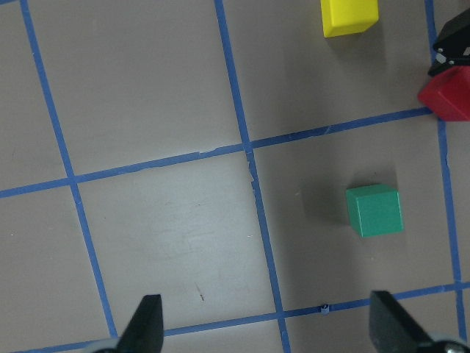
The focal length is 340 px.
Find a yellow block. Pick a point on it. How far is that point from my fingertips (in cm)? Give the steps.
Where the fingertips would meet: at (263, 300), depth ≈ 16.0 cm
Yellow block: at (343, 16), depth ≈ 36.0 cm
Forward = object depth − fingertip depth = 36.0 − 16.0 = 20.0 cm
Right of the fingertips ≈ 10.0 cm
Down from the fingertips ≈ -22.8 cm
Total distance = √(forward² + right² + down²) = √(20.0² + 10.0² + (-22.8)²) = 31.9 cm
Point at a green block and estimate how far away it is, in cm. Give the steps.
Position in the image: (374, 209)
Edge pixels: (348, 214), (399, 206)
Size in pixels = √((399 − 348)² + (214 − 206)²) = 52 px
Real size ≈ 6.0 cm
Distance = focal length × real size ÷ size in pixels = 340 × 6.0 ÷ 52 = 39.2 cm
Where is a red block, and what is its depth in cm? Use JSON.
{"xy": [446, 95], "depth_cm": 36.8}
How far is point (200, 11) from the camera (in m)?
0.412
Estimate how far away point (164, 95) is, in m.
0.431
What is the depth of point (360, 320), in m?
0.467
